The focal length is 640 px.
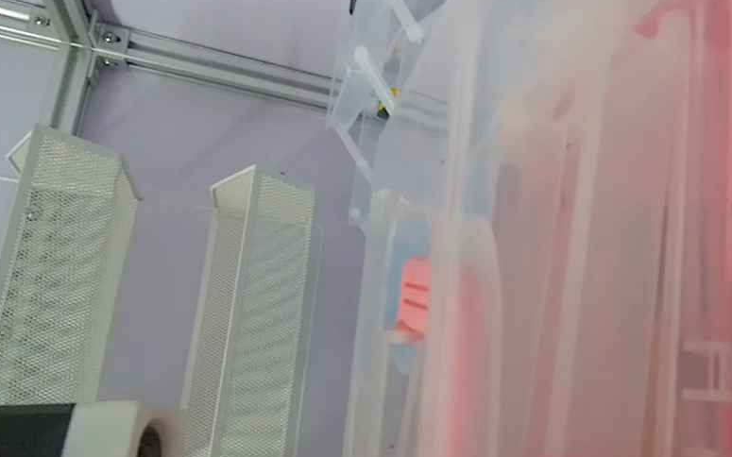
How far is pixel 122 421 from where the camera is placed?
219 millimetres

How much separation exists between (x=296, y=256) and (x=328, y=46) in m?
0.244

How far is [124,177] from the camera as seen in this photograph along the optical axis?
0.693 m

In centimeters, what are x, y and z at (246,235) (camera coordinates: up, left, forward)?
(-0.8, 9.8, 63.4)

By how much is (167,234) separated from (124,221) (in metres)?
0.067

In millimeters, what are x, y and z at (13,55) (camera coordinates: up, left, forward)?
(165, 348, 801)

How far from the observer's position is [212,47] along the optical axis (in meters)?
0.813

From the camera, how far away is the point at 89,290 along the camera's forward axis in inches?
26.89

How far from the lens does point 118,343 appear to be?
2.430 feet

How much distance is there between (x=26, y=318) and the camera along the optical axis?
2.145 ft

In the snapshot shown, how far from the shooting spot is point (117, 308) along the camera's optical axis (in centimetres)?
70.0

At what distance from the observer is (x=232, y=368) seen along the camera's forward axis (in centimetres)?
61.8

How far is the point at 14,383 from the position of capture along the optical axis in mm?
648

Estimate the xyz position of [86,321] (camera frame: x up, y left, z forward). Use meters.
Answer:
(-0.083, 0.244, 0.680)

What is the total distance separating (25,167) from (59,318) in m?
0.129
